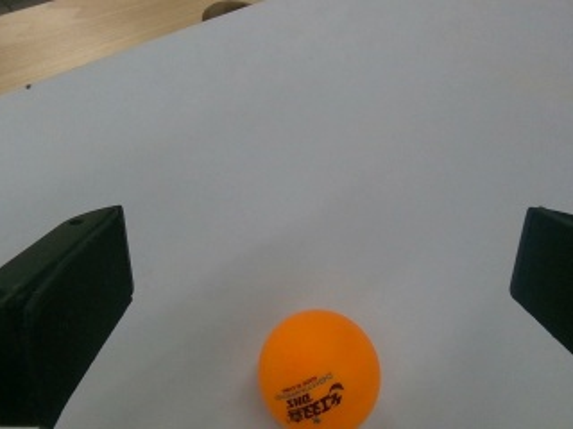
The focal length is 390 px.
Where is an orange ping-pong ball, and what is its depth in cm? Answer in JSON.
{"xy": [319, 369], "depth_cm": 11.2}
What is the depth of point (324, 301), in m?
0.163
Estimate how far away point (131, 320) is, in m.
0.150
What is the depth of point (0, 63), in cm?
24.3
